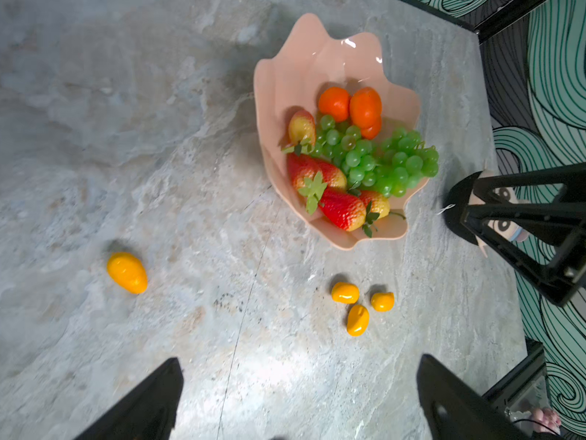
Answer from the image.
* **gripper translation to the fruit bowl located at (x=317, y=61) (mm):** 20 to the right, 119 up, 291 forward
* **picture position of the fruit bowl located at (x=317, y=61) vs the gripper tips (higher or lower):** higher
